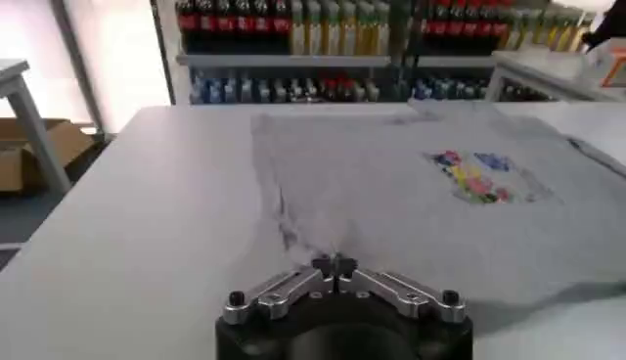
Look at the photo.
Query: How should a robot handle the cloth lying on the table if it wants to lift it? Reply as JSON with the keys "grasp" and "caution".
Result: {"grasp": "pinch a raised fold or an edge of the fabric", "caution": "lift slowly, as the soft fabric will sag and change shape"}
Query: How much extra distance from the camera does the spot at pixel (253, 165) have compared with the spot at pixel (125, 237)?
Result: ~13.5 centimeters
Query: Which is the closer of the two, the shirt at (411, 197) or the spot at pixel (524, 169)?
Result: The shirt at (411, 197)
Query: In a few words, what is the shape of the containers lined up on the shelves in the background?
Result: Upright bottles with narrow necks
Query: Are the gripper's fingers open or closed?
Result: The gripper's fingers are closed, with their tips together.
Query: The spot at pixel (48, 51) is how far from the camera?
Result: ~171.2 centimeters
